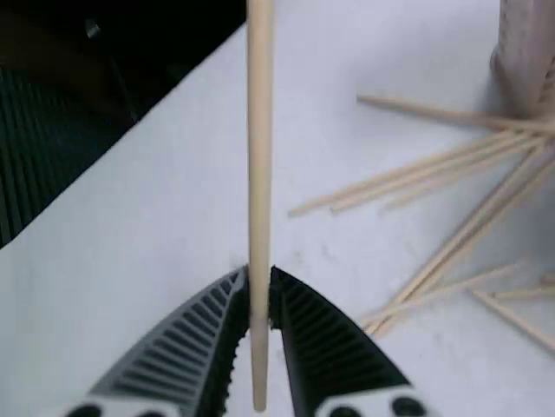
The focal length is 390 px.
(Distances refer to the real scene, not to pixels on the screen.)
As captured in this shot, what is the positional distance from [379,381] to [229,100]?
0.998ft

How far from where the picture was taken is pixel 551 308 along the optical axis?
0.246m

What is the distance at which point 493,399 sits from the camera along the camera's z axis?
0.251 meters

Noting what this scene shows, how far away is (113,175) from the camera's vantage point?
0.399 metres

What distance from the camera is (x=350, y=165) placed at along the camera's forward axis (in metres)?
0.305

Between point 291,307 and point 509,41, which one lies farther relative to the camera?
point 509,41

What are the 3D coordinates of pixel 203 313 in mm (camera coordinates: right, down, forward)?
(-18, 30, 109)

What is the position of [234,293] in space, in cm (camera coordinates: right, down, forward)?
(-1.0, 2.7, 11.9)

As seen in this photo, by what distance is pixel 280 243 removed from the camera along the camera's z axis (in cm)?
32.1

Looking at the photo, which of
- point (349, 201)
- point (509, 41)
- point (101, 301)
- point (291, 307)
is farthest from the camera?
point (101, 301)

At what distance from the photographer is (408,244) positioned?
0.924 feet

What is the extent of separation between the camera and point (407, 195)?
0.287 meters

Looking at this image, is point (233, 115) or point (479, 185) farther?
point (233, 115)

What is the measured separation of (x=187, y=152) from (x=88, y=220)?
0.134 m

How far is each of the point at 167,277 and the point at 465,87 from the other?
28.7 centimetres

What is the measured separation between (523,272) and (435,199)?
0.070 metres

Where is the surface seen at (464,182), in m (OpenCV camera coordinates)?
(0.135, -0.015, 0.273)

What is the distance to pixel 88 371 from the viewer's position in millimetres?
387

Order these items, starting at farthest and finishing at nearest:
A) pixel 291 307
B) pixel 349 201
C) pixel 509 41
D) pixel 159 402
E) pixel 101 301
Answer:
pixel 101 301
pixel 349 201
pixel 509 41
pixel 291 307
pixel 159 402

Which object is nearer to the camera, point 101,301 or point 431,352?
point 431,352

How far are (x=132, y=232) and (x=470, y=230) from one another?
29.2cm

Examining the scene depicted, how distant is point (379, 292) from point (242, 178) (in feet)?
0.475

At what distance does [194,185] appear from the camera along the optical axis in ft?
1.182
